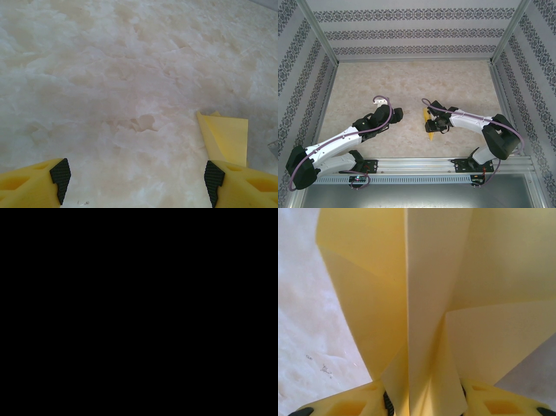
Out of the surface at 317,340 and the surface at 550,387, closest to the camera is the surface at 550,387.
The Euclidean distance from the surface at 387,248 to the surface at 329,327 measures six centimetres.
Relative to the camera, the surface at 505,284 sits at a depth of eight centimetres.
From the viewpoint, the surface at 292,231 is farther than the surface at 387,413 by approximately three centimetres.
